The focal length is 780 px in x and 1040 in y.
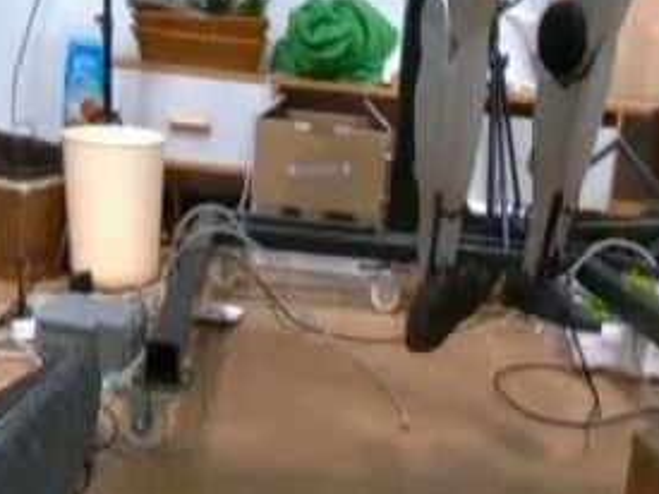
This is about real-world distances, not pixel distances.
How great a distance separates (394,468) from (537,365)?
1.973 ft

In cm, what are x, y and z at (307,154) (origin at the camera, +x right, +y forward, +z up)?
(-5.7, 211.8, 18.0)

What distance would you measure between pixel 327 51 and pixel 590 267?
86.8 centimetres

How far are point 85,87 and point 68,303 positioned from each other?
1.00m

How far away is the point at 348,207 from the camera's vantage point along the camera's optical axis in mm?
2149

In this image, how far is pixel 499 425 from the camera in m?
1.42

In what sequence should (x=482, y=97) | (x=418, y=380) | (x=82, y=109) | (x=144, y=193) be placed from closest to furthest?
(x=482, y=97) → (x=418, y=380) → (x=144, y=193) → (x=82, y=109)

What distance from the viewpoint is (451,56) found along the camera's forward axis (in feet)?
3.63

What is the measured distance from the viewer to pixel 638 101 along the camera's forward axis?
2.36 m

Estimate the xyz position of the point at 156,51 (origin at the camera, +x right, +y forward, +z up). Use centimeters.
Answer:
(-48.8, 227.3, 40.9)

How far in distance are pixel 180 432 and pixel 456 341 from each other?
74.6cm

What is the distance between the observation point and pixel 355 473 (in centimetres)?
121.6

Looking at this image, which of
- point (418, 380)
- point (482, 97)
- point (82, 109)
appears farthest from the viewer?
point (82, 109)

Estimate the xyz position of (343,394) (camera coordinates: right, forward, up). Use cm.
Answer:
(2.8, 147.6, -21.3)

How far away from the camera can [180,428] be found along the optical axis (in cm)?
129.6

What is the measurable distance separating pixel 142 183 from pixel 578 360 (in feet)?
3.46

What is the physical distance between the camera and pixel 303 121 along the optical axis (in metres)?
2.12

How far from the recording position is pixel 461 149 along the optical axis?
1132 millimetres

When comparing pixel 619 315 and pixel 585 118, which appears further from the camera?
pixel 619 315

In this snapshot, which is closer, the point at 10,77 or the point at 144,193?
the point at 144,193

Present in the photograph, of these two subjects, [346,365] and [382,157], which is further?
[382,157]

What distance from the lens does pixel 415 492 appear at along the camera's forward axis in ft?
3.88

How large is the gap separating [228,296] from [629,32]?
4.382 feet
